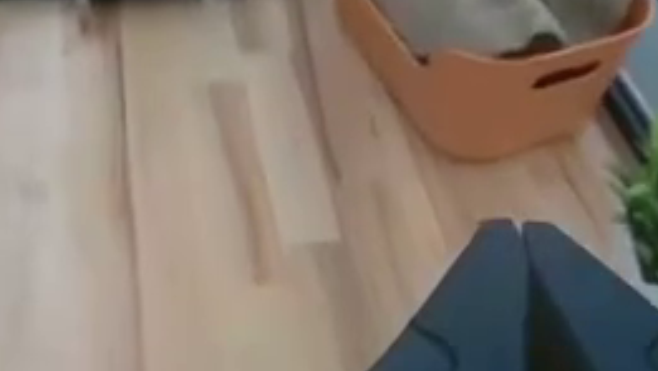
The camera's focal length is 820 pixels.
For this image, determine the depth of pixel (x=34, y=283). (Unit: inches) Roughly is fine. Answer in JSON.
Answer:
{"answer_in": 22}
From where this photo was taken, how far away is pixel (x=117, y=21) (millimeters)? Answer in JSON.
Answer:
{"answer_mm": 729}
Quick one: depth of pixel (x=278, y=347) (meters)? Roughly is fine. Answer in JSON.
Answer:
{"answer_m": 0.53}
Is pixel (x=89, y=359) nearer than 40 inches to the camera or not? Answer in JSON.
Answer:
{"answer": true}
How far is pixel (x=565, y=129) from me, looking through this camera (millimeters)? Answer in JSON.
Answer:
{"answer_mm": 648}
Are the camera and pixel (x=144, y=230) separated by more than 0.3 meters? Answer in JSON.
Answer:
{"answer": true}
